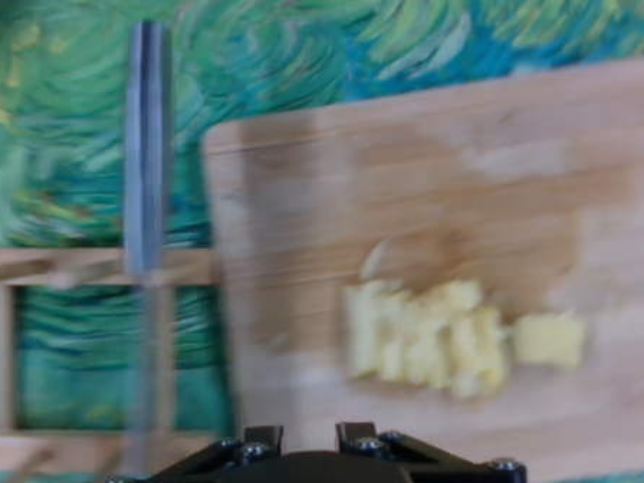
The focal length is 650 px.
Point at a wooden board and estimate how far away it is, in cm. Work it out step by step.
Pixel: (565, 186)
Edge pixels: (485, 84), (538, 482)
Size in the image = sqrt((538 - 485)^2 + (482 - 84)^2) = 402 px
Actual size ≈ 23.7 cm
Depth = focal length * actual size / size in the image = 650 * 23.7 / 402 = 38.3 cm
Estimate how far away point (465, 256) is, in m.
0.38
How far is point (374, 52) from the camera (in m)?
0.38
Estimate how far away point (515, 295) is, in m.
0.38
